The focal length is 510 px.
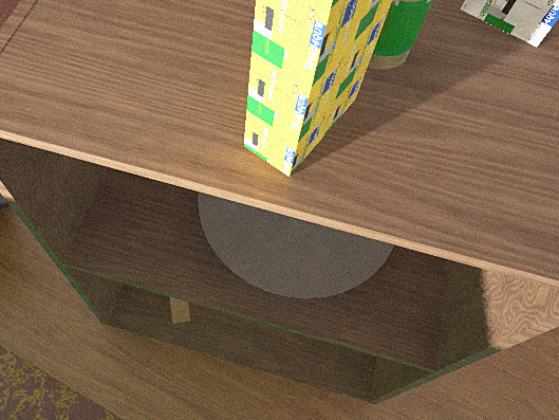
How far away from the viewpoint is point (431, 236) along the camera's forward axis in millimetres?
347

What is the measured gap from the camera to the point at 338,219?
345 millimetres

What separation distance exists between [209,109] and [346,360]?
0.619 m

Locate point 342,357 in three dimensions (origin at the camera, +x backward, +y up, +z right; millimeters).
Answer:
(-876, -248, 106)

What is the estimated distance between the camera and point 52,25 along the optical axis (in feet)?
1.299

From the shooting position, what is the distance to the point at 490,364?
91.1 cm

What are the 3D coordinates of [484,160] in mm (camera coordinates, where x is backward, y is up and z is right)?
(-380, 37, 150)

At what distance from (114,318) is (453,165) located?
2.196ft

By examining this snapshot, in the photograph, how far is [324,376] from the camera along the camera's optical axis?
0.858m

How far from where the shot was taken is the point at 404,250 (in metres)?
0.660

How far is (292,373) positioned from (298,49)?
69.3 cm

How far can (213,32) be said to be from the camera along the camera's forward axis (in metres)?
0.411

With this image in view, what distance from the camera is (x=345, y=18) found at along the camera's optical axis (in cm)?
25.2

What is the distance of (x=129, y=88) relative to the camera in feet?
1.234

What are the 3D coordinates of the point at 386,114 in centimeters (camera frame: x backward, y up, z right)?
(-39.0, 7.3, 8.1)
